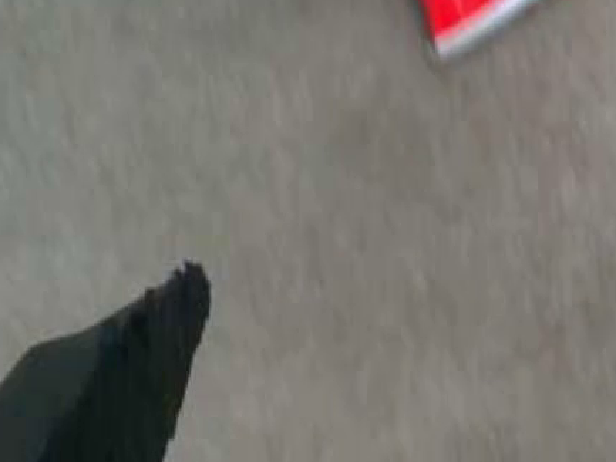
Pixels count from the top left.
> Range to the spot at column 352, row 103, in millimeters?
Close to 311 mm.
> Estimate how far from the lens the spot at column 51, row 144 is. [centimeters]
30.7 cm from the camera.
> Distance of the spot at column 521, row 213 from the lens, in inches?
Roughly 11.6 in from the viewpoint.
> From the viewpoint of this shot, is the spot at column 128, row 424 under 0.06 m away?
No.
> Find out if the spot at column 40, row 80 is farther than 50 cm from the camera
No.
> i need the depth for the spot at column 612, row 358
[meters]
It's 0.273 m away.
